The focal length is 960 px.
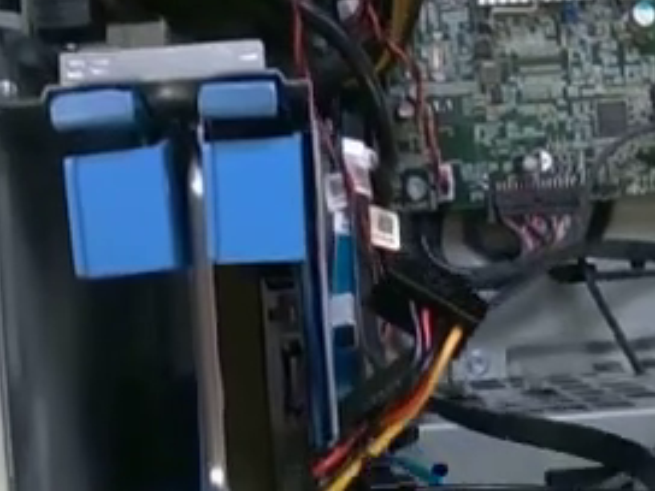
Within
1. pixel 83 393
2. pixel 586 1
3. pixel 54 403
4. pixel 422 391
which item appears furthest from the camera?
pixel 586 1

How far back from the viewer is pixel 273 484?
208 millimetres

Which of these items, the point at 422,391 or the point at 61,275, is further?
the point at 61,275

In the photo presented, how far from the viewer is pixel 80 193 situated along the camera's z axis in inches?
7.95

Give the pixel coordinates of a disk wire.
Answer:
[374, 436]

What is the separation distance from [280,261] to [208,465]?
2.05 inches

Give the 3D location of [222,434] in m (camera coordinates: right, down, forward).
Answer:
(-0.023, 0.042, 0.211)

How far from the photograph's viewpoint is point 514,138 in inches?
13.42

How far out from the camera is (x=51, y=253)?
238 mm

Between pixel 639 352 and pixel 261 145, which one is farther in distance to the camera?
pixel 639 352

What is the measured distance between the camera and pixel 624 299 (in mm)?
350

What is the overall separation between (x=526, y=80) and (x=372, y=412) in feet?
0.586

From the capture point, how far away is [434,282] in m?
0.201

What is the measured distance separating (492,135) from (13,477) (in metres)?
0.207

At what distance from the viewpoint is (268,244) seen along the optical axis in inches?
8.03

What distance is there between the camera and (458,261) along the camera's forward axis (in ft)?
1.141

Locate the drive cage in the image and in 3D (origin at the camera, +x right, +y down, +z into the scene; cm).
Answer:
(39, 388), at (-7.1, 3.5, 23.3)

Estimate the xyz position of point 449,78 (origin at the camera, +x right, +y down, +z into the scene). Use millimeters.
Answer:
(43, -59, 340)

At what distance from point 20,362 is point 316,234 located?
0.076 meters
